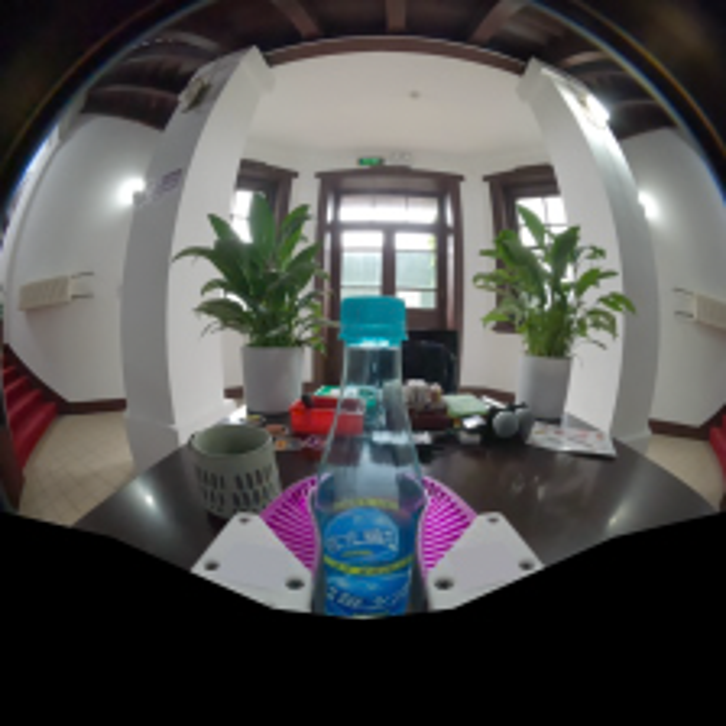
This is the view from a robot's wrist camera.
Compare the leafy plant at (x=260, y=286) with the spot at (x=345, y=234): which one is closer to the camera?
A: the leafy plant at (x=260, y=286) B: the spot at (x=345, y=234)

A

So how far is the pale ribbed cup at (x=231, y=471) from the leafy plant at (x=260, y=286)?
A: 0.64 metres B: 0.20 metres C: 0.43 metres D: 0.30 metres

C

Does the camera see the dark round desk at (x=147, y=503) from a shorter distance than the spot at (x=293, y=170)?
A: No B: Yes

B

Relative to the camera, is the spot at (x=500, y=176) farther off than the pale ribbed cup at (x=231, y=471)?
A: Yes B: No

A

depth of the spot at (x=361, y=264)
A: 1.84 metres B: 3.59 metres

B

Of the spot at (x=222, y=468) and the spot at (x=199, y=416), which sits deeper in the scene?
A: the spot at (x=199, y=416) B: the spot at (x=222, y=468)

A

